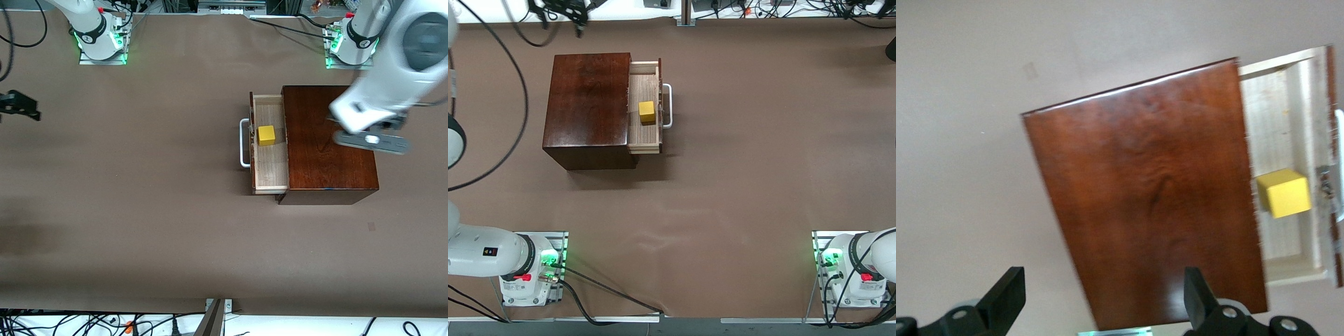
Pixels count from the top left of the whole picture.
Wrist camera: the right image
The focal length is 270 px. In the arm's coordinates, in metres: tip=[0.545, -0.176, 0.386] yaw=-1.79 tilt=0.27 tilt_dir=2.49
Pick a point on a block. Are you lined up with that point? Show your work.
Block: pixel (1283, 193)
Spot straight below the gripper: (1130, 173)
Gap right in the picture ≈ 0.204 m
Gap up in the picture ≈ -0.042 m
Picture right, in the arm's axes = (cos(yaw), sin(yaw)) = (cos(-1.79), sin(-1.79)) = (-0.217, -0.976)
Picture up, in the arm's axes = (-sin(yaw), cos(yaw)) = (0.976, -0.217)
Move = gap right × picture right + gap up × picture up = 0.204 × (-0.217, -0.976) + (-0.042) × (0.976, -0.217) = (-0.085, -0.190) m
Goal = tip + move = (0.545, -0.176) + (-0.085, -0.190) = (0.460, -0.366) m
Distance to move = √((-0.085)² + (-0.190)²) = 0.208 m
Lined up (within 0.02 m)? 0.208 ≥ 0.02, so no
